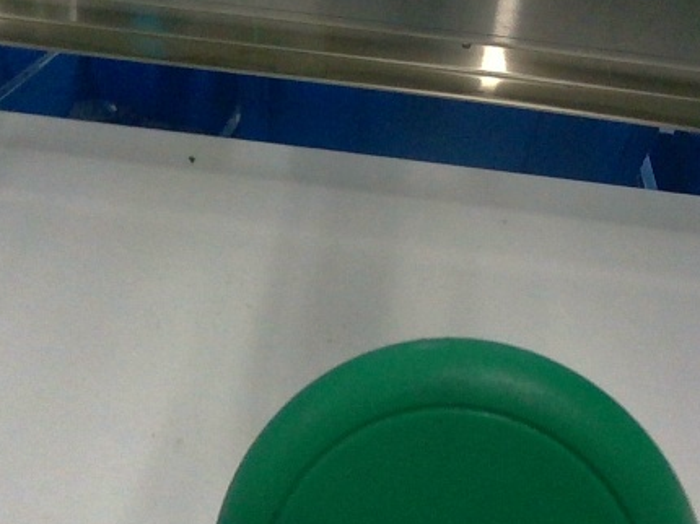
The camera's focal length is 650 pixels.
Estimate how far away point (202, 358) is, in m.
0.34
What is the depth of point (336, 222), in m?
0.40
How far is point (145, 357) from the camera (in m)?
0.33
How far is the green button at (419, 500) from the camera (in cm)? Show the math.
Real span: about 4.7 cm
Opposite edges: (225, 500), (687, 500)
Apparent span = 687 - 225 = 462 px
Depth = focal length * real span / apparent span = 650 * 4.7 / 462 = 6.6 cm
